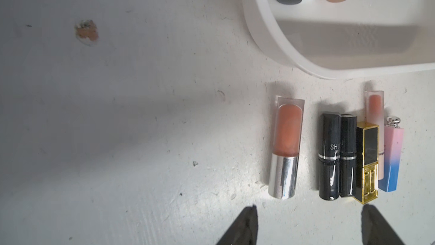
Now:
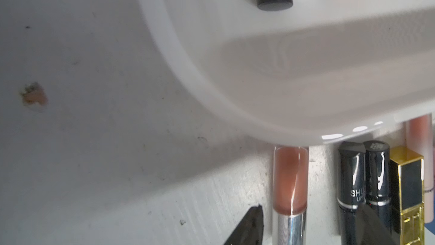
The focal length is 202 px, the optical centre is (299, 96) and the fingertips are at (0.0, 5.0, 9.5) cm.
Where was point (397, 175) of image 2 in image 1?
[361, 138]
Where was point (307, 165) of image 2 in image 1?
[301, 120]
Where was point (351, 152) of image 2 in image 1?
[331, 115]
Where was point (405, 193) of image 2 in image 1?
[366, 151]
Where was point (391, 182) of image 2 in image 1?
[357, 143]
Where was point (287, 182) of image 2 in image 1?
[286, 131]
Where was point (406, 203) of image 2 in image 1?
[366, 160]
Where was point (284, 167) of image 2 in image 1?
[284, 120]
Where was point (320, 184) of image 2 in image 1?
[306, 145]
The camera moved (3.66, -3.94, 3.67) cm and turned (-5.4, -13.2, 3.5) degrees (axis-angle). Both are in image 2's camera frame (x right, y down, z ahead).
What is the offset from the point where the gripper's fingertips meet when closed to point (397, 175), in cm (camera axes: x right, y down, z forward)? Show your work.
Match in image 1: (361, 138)
Lens distortion: small
With the camera's turn undone = (361, 138) rotated by (5.4, 13.2, -3.5) degrees = (418, 116)
Parallax in y = 116 - 175 = -59 px
Pixels from centre = 116 - 96 = 20 px
Depth = (focal length · move down - pixels from centre · move ahead) / parallax = (202 · (-3.94) - 20 · 3.67) / (-59) = (-795.88 - 73.4) / (-59) = -869.28 / (-59) = 14.7 cm
Right of the camera ≈ 7.0 cm
Down from the camera ≈ 5.4 cm
From the fingertips = (right, down, depth) - fingertips = (7.0, 5.4, 14.7) - (0.0, 5.0, 9.5) = (7.0, 0.4, 5.2) cm
Between the fingers? no
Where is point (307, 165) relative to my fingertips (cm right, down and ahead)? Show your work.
Match in image 1: (301, 120)
Lens distortion: small
With the camera's turn undone = (301, 120) rotated by (5.4, 13.2, -3.5) degrees = (349, 100)
Parallax in y = 100 - 165 = -65 px
Pixels from centre = 100 - 96 = 4 px
Depth = (focal length · move down - pixels from centre · move ahead) / parallax = (202 · (-3.94) - 4 · 3.67) / (-65) = (-795.88 - 14.68) / (-65) = -810.56 / (-65) = 12.5 cm
Right of the camera ≈ 0.4 cm
Down from the camera ≈ 4.0 cm
From the fingertips = (right, down, depth) - fingertips = (0.4, 4.0, 12.5) - (0.0, 5.0, 9.5) = (0.4, -1.0, 3.0) cm
Between the fingers? no
